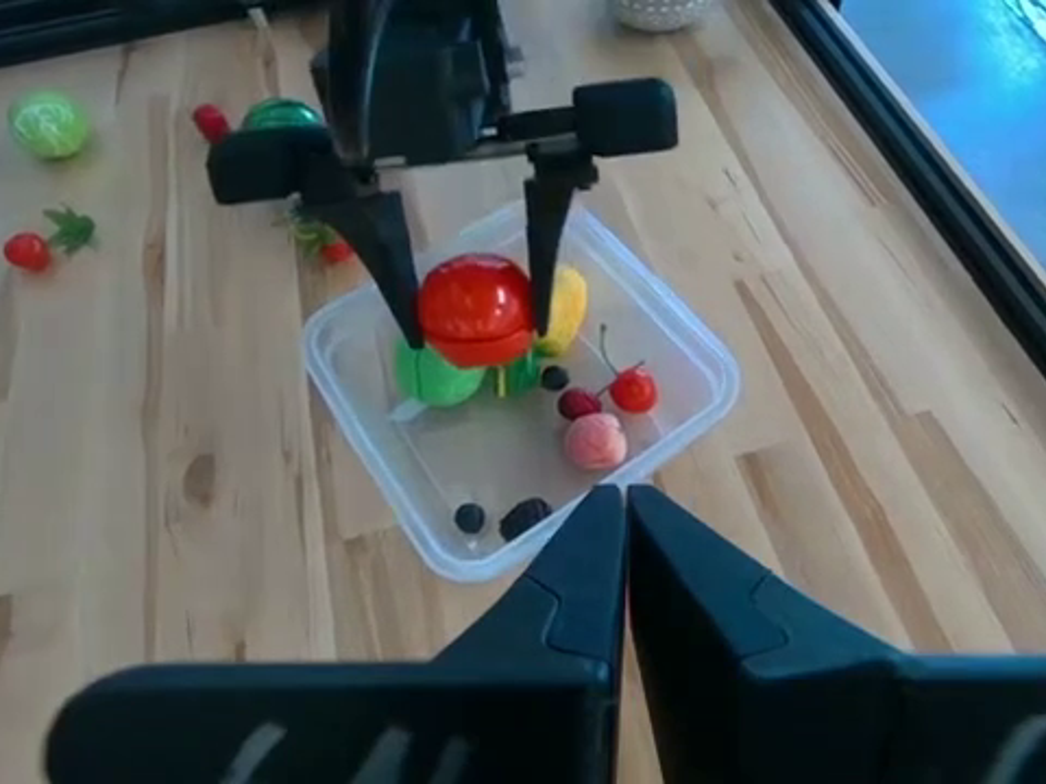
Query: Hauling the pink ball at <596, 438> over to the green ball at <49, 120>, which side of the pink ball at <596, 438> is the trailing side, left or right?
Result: right
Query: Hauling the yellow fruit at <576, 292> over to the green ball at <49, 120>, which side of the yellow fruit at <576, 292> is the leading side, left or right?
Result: left
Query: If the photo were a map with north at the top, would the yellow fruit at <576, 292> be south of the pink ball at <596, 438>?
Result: no
